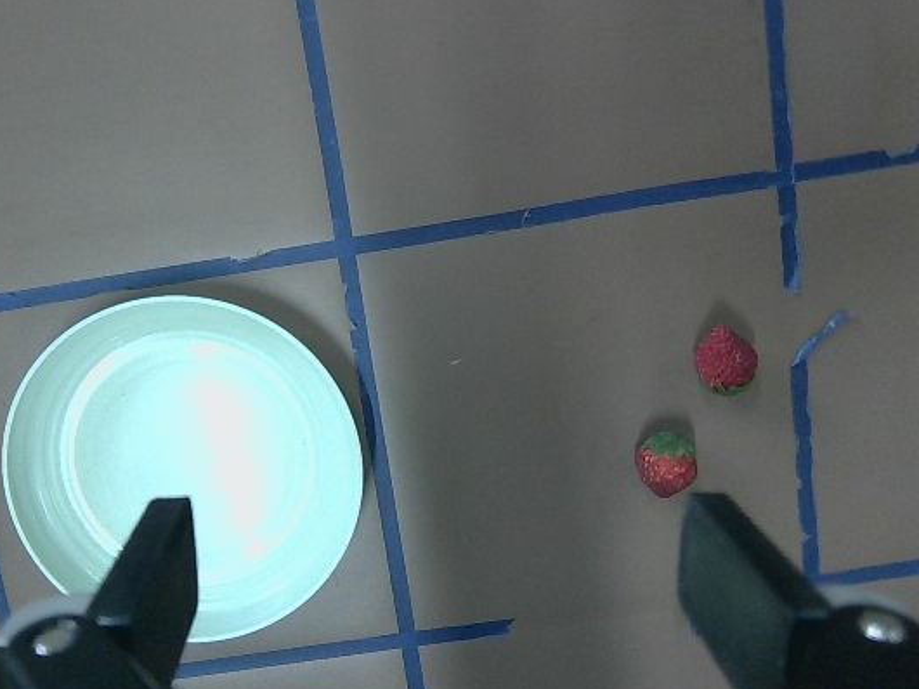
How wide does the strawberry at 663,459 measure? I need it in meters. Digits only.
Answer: 0.032
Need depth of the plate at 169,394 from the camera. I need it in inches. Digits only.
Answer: 17.9
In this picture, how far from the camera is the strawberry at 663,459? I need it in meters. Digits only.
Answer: 0.436
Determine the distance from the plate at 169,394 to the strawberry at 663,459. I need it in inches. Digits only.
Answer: 10.8
